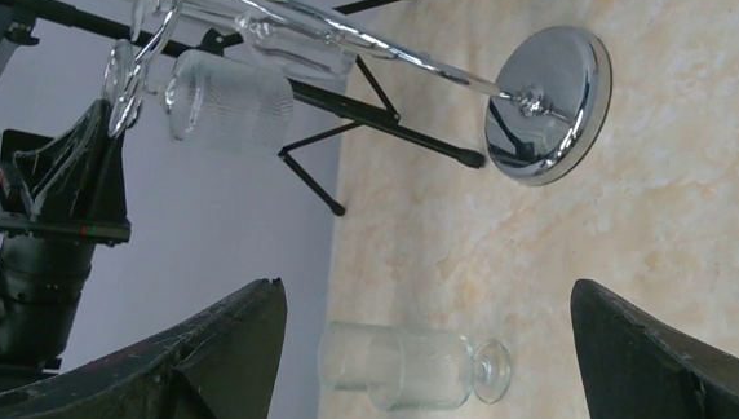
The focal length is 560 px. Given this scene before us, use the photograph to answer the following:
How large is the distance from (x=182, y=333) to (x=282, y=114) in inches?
13.00

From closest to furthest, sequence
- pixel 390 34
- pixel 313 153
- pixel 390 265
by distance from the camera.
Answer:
pixel 390 265, pixel 390 34, pixel 313 153

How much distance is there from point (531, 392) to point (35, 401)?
1.446 feet

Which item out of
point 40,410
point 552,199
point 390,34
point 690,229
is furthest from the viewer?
point 390,34

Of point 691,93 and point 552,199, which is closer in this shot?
point 691,93

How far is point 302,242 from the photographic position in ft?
3.081

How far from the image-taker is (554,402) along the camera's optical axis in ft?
1.415

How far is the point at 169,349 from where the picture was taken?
0.098 m

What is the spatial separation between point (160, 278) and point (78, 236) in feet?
1.484

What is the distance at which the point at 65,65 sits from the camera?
0.845 metres

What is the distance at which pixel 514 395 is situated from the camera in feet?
1.560

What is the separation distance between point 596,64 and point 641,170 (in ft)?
0.338

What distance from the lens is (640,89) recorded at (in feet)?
1.356

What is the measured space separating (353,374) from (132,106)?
291mm

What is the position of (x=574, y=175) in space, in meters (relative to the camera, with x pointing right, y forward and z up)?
(0.175, 0.461, 0.029)

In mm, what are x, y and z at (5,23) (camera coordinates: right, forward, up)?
(-338, 565, 173)

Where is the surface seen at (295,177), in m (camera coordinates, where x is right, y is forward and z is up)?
(-0.121, 0.962, 0.053)

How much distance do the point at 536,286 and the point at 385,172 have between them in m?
0.355

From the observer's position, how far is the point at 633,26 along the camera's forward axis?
43.1 centimetres

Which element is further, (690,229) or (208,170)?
(208,170)

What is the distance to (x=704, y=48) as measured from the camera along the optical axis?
368mm

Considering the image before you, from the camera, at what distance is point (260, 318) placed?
0.428 feet

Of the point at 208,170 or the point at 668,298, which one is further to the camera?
the point at 208,170
